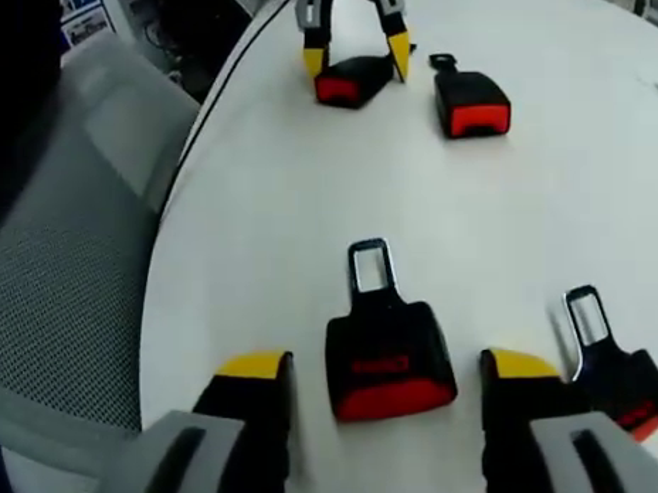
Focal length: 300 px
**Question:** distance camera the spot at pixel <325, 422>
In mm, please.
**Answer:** 124 mm

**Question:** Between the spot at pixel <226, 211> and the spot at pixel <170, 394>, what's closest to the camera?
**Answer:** the spot at pixel <170, 394>

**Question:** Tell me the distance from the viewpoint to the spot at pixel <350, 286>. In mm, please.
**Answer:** 156 mm

